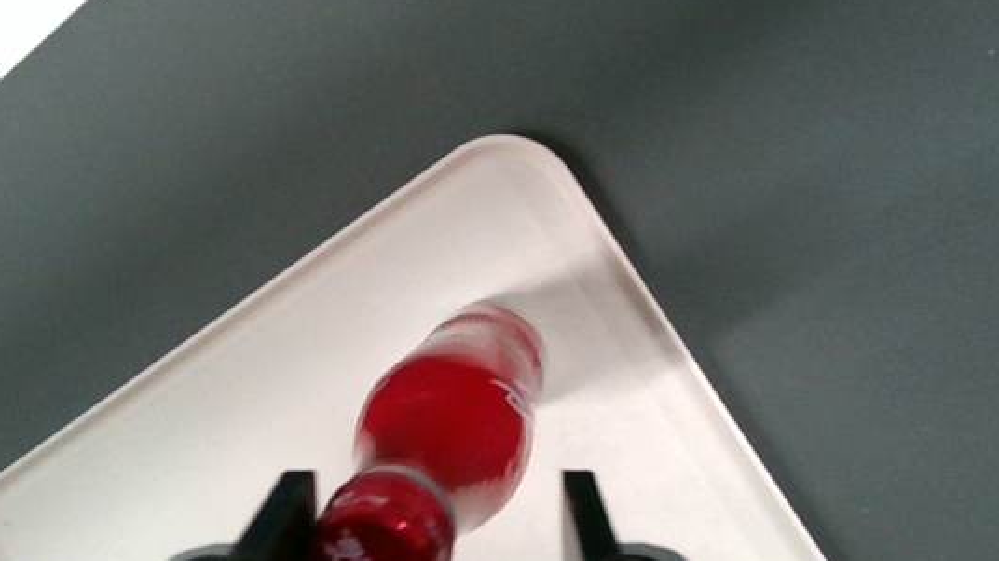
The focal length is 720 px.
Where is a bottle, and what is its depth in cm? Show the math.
Location: (442, 438)
Edge pixels: (356, 433), (503, 506)
Apparent span = √((503 - 356)² + (506 - 433)²) = 164 px
Real span ≈ 4.2 cm
Depth = focal length × real span / apparent span = 720 × 4.2 / 164 = 18.4 cm
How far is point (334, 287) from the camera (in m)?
0.32
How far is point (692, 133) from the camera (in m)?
0.29
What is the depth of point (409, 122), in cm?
31.1
